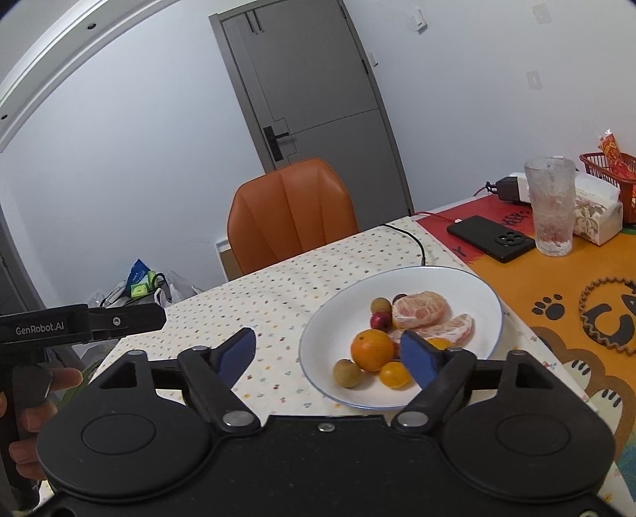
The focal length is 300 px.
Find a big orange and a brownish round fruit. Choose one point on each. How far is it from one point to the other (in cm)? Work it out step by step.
Big orange: at (372, 347), depth: about 26.6 cm
Brownish round fruit: at (348, 374), depth: about 25.9 cm
Difference across the image: about 3.3 cm
Depth difference = 26.6 - 25.9 = 0.7 cm
Straight-line distance = sqrt(difference across the image^2 + depth difference^2) = sqrt(3.3^2 + 0.7^2) = 3.4 cm
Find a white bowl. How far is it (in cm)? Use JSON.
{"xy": [330, 333], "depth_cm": 33.5}
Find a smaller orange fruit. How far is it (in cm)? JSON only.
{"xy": [394, 374], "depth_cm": 24.7}
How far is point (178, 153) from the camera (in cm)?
174.4
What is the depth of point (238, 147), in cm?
179.8
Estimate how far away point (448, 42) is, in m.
0.812
